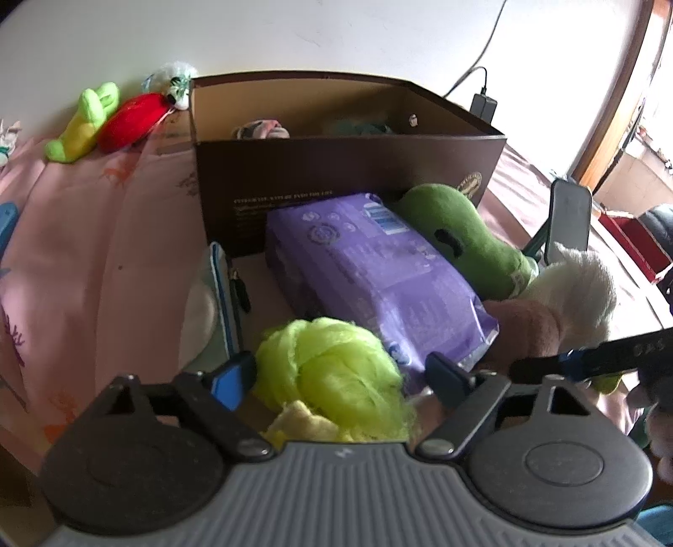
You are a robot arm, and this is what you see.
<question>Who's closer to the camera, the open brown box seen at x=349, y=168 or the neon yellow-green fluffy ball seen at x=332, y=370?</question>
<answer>The neon yellow-green fluffy ball</answer>
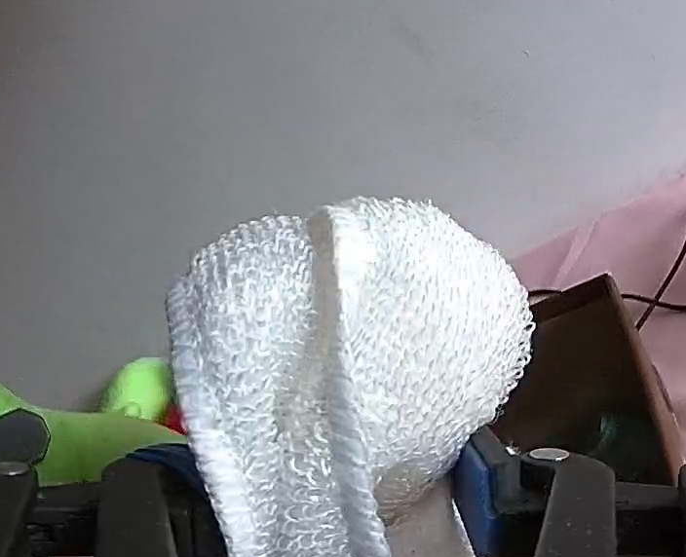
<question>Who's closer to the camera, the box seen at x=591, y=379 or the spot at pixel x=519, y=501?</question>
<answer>The spot at pixel x=519, y=501</answer>
